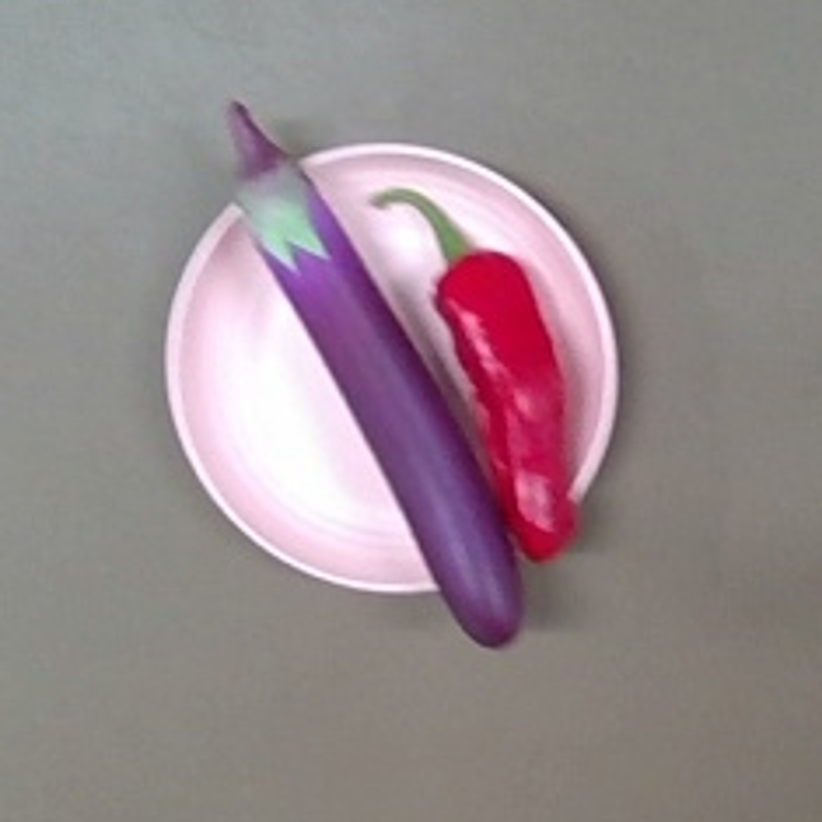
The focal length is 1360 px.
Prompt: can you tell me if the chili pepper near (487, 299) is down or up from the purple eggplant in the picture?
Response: up

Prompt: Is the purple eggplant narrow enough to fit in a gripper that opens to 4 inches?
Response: Yep.

